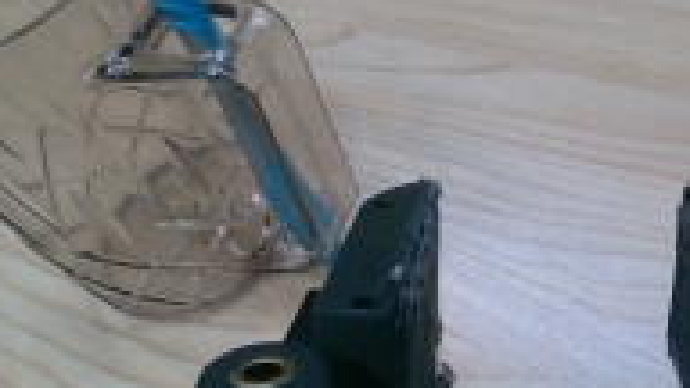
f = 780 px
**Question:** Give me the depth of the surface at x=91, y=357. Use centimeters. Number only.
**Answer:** 24.2

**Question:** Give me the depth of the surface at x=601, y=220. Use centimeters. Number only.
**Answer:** 20.7

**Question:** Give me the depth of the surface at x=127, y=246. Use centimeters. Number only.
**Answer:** 20.9

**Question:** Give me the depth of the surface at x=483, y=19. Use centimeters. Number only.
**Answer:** 27.5

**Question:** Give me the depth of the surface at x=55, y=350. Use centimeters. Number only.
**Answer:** 24.9

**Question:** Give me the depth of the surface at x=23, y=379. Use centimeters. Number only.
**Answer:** 24.7

